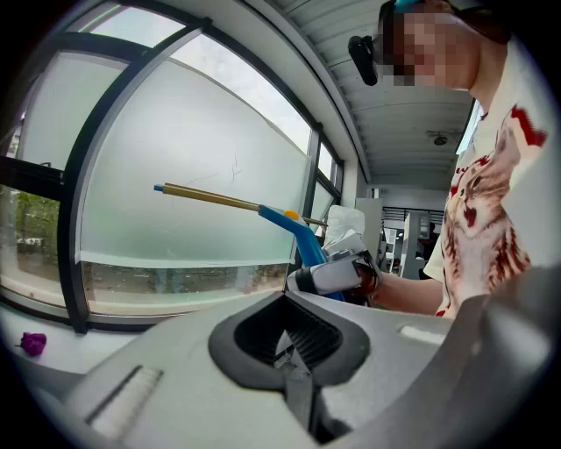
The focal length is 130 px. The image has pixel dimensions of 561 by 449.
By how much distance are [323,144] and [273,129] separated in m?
0.97

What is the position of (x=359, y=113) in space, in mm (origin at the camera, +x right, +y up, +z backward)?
(1063, 1522, -1307)

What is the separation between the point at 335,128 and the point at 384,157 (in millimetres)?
1294

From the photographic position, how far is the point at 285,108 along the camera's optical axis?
3.851 feet

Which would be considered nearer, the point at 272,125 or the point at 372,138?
the point at 272,125

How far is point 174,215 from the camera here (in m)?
0.62

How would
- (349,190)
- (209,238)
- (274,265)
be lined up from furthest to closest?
(349,190)
(274,265)
(209,238)

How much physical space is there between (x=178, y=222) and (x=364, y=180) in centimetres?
309.1

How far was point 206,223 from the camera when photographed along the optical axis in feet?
2.48

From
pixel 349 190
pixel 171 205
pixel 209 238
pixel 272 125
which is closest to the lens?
pixel 171 205

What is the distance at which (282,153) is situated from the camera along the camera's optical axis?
1157mm

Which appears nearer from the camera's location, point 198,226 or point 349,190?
point 198,226

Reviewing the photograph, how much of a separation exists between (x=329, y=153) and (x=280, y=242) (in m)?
1.64

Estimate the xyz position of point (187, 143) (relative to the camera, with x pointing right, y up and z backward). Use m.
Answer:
(-0.549, 0.482, -0.600)

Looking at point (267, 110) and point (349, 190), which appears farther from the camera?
point (349, 190)

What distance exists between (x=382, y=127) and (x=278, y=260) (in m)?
2.33

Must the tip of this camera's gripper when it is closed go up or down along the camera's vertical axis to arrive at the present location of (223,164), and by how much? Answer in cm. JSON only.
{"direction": "up", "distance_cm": 45.9}

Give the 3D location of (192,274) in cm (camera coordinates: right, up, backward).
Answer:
(-62.1, -34.4, -79.1)

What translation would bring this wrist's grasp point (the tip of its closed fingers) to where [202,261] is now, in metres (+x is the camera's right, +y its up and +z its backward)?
(-0.511, -0.176, -0.642)

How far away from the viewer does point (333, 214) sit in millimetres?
819

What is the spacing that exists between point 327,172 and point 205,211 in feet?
5.93

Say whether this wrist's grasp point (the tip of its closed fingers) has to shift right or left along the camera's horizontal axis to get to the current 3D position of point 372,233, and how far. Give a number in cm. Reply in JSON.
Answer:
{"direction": "right", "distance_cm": 126.7}

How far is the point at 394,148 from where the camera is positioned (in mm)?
1651

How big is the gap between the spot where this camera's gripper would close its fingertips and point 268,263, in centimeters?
110.1

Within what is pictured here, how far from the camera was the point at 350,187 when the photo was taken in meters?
1.97

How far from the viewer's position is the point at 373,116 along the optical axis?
49.69 inches

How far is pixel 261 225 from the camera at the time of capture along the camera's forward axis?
1078 millimetres
